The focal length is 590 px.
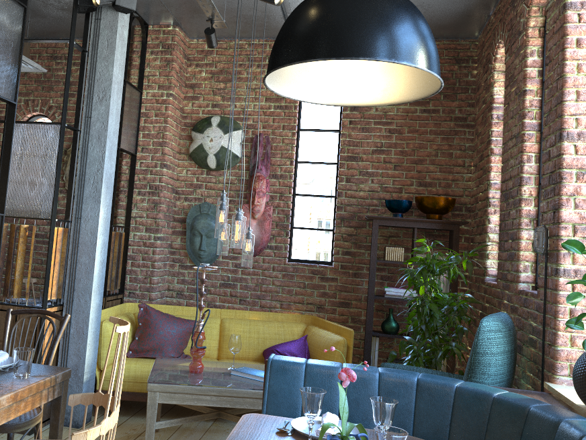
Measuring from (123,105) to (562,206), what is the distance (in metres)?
3.46

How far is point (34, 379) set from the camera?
2.44 metres

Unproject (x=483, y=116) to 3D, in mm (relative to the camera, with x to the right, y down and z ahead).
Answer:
(1531, -840, 4955)

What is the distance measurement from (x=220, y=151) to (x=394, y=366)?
2567 mm

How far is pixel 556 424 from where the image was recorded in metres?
2.33

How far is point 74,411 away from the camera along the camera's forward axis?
13.3ft

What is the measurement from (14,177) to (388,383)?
9.21ft

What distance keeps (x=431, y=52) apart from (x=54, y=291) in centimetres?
327

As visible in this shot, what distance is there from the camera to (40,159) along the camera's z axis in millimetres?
3916

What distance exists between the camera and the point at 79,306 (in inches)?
161

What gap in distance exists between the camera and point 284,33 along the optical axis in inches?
65.9

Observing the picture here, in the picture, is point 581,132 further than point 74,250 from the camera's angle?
No

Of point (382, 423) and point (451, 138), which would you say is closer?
point (382, 423)

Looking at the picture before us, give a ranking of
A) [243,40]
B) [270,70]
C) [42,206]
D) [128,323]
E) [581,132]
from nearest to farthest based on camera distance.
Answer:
[270,70], [128,323], [581,132], [42,206], [243,40]

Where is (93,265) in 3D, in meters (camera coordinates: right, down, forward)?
(-1.41, 0.32, 4.09)

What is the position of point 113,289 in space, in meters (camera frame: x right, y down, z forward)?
(-1.54, 0.60, 5.01)

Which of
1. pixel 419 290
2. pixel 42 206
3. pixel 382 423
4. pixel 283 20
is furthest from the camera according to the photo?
pixel 283 20

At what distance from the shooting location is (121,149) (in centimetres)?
495

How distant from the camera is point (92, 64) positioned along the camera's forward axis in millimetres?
4170

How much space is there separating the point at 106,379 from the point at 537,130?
11.2ft

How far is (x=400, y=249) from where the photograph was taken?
5.05 metres

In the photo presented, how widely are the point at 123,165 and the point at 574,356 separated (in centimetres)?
387
